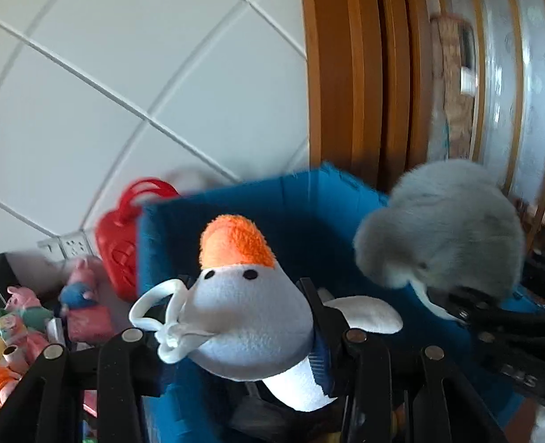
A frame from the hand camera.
How far off is the point at (25, 231) from the white tiled wall at (87, 69)? [centimetres] ~47.5 cm.
Compute the norm of the vector from the white plush goose at (251, 314) to the point at (93, 255). [centimetres] ~76.0 cm.
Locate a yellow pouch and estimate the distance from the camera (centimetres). Can't see any yellow pouch.
Check whether the distance from the camera to the point at (383, 348) is below 4 cm. No.
